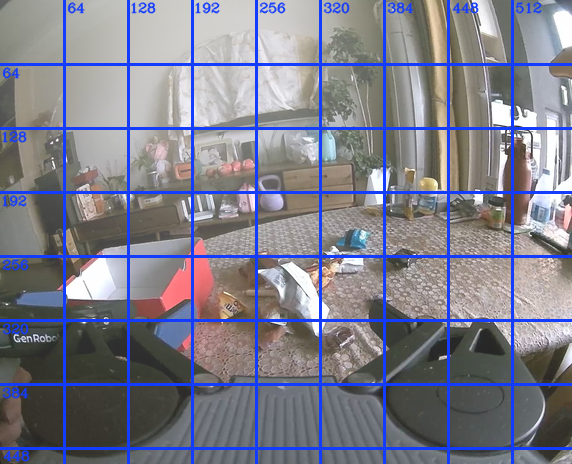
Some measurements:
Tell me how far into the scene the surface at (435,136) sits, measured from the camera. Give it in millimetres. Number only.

1598

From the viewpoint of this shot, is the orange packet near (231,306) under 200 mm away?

no

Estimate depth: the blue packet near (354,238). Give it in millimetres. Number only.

617

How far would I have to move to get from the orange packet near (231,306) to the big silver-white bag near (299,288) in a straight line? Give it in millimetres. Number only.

126

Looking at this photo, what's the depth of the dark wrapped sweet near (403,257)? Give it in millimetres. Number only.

509

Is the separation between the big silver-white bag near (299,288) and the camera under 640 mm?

yes

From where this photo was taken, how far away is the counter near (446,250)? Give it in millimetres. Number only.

553

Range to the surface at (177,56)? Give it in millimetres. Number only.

1745

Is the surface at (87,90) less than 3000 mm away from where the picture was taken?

yes

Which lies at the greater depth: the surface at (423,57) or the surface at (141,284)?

surface at (423,57)

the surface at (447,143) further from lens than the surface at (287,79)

no

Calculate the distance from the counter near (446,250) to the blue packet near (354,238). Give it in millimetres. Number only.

233

